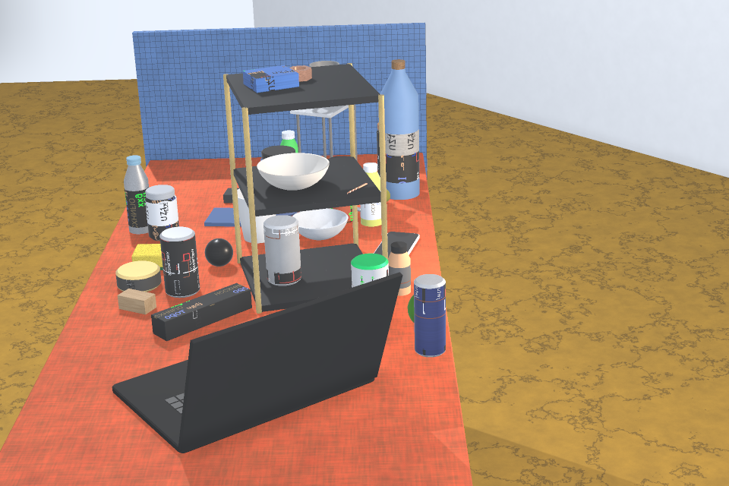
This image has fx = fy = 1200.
From the bottle located at (401,265) to the point at (204,373) it is 0.6 m.
Straight-line distance, the block located at (137,301) to the can located at (138,276): 0.1 m.
The estimated depth of the point at (149,207) from the camera is 2.5 m.
The block located at (137,301) lies at roughly 2.2 m from the camera.
Judging by eye, the point at (396,421) is 1.8 m from the camera.
